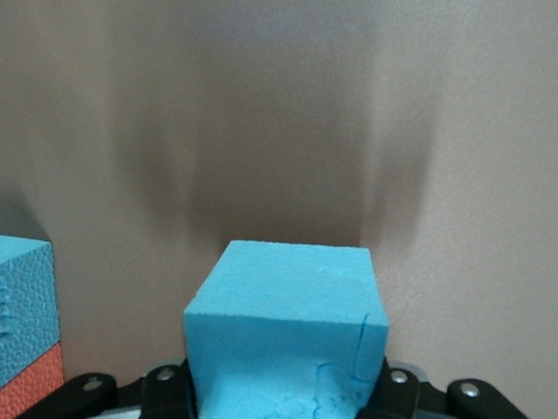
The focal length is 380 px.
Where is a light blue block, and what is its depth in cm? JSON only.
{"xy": [286, 321], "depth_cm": 10.7}
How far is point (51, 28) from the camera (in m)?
0.168
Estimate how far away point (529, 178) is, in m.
0.170
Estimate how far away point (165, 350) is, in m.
0.206
